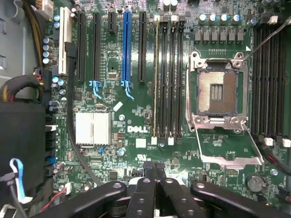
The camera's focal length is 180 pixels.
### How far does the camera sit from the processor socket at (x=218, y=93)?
232 millimeters

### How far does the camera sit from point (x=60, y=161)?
247 millimeters

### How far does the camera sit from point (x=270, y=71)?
227 millimeters

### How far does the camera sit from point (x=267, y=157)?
210 millimeters

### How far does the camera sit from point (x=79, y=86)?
246 millimeters

